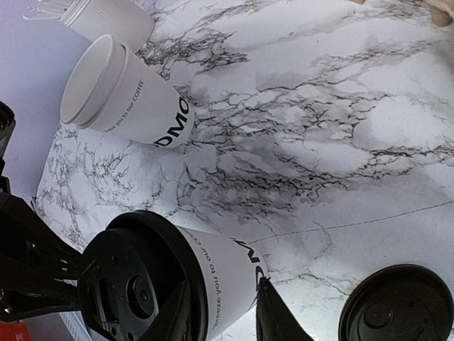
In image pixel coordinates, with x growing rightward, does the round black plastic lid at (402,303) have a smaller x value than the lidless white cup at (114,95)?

No

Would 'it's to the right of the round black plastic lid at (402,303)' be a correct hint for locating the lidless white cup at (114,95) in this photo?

No

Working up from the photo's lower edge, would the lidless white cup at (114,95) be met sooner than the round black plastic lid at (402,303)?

No

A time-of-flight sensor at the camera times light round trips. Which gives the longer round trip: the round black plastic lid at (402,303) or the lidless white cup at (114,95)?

The lidless white cup

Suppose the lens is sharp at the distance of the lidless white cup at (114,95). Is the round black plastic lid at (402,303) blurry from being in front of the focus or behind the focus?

In front of the focus

